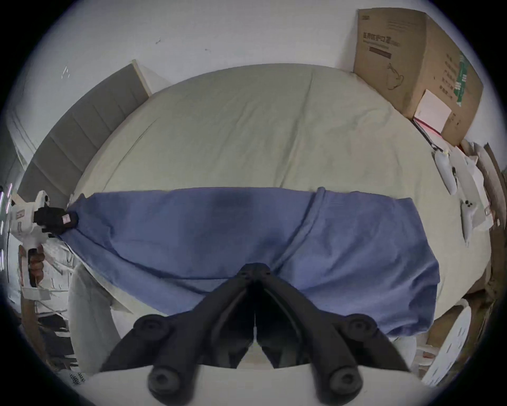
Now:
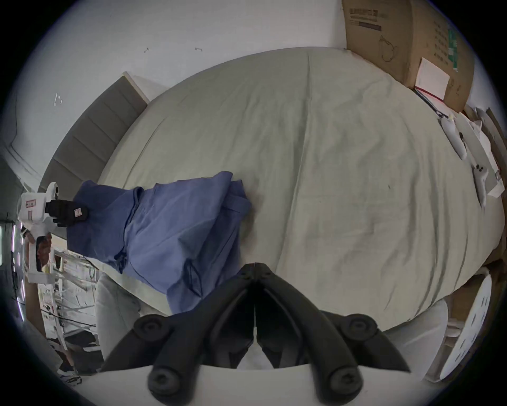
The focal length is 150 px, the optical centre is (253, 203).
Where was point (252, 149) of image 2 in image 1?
[235, 164]
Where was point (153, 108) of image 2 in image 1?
[152, 102]
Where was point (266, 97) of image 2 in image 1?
[260, 112]
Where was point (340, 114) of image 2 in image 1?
[330, 138]
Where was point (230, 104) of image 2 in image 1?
[225, 113]
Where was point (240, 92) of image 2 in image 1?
[237, 102]
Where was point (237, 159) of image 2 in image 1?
[219, 172]
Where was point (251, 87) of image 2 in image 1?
[248, 99]
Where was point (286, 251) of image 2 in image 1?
hidden
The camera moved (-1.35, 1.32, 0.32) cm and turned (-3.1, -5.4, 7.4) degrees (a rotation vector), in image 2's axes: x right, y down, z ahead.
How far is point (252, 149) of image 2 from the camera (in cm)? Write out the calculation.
Match in image 1: (235, 164)
Lens distortion: small
With the camera's turn undone = (235, 164) rotated by (3.1, 5.4, -7.4) degrees = (244, 157)
Parallax in x = 244 − 252 = -8 px, too small to triangulate
Estimated depth ≈ 23.2 cm
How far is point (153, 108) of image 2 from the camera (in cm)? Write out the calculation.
Match in image 1: (152, 102)
Lens distortion: too large to triangulate
Estimated depth ≈ 63.4 cm
